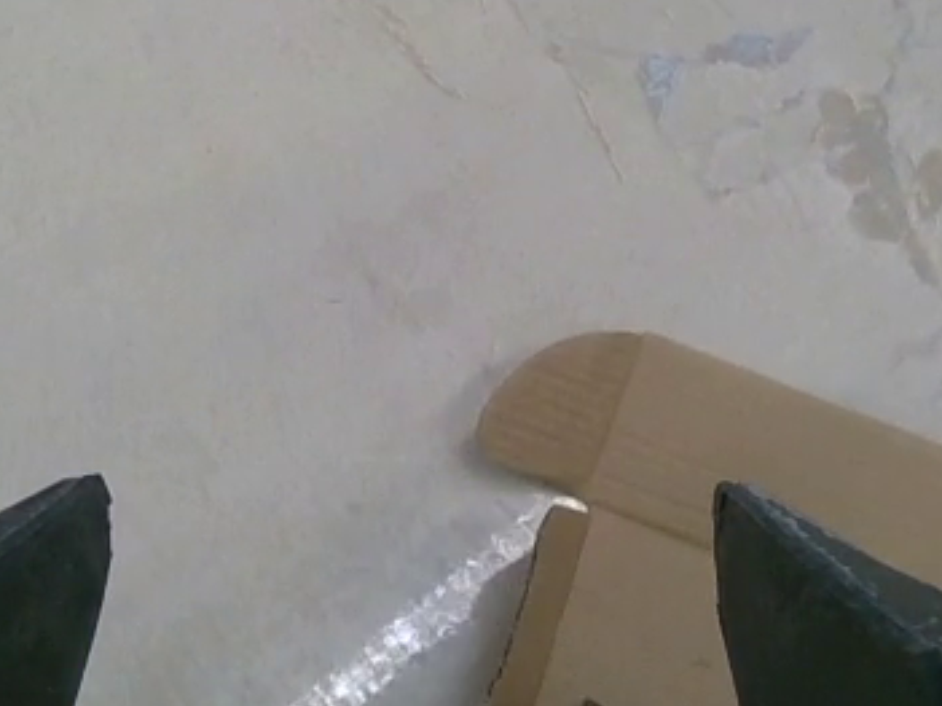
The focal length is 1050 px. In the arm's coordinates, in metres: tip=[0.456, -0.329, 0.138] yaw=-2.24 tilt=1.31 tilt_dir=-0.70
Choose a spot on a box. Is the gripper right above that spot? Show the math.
Box: pixel (629, 420)
Going straight down, the gripper lands at: (371, 653)
Gap right in the image: about 0.066 m
Gap up in the image: about 0.060 m
Image right, in the arm's axes = (cos(yaw), sin(yaw)) = (cos(-2.24), sin(-2.24)) = (-0.620, -0.784)
Image up, in the arm's axes = (-sin(yaw), cos(yaw)) = (0.784, -0.620)
Move = gap right * image right + gap up * image up = 0.066 * (-0.620, -0.784) + 0.060 * (0.784, -0.620) = (0.006, -0.089) m
New position = tip + move = (0.456, -0.329) + (0.006, -0.089) = (0.462, -0.418) m
Distance to move = sqrt(0.006^2 + (-0.089)^2) = 0.089 m
Lined up (within 0.02 m)? 0.089 >= 0.02, so no
